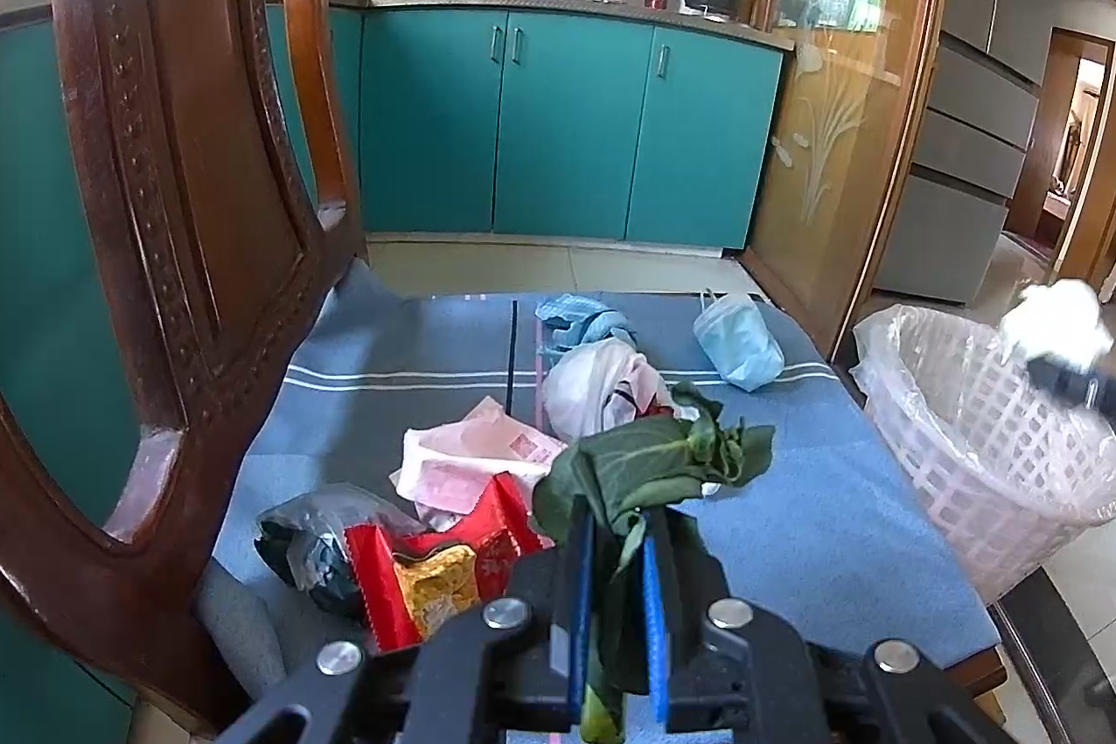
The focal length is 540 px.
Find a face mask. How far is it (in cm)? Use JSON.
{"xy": [736, 344], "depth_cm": 38.8}
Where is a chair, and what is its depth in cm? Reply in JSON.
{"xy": [811, 515], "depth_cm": 29.8}
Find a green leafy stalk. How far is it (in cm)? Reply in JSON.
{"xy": [636, 506], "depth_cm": 10.7}
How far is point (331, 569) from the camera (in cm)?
19.2
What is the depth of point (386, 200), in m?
1.472
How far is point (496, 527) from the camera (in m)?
0.214
